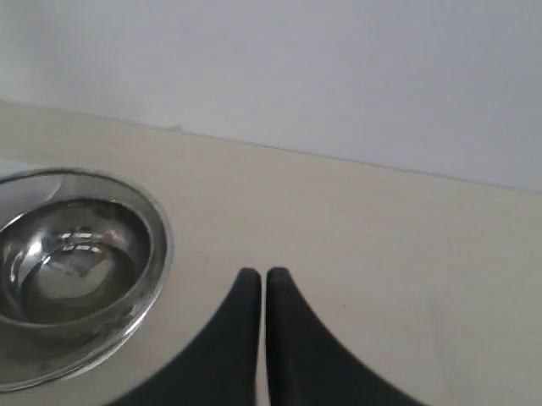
> The steel bowl at 73,262 — depth? Use mm.
380mm
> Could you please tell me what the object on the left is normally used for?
It is a bowl, normally used for holding or mixing food.
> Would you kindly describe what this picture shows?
A shiny metal bowl sits at the left of a pale tabletop in front of a plain light wall, with dark gripper fingers at the bottom.
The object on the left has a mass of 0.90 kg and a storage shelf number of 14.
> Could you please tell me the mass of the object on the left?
0.90 kg
> Distance of point 130,199 from the lens? Use mm.
399mm
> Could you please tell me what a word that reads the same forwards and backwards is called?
It is called a palindrome.
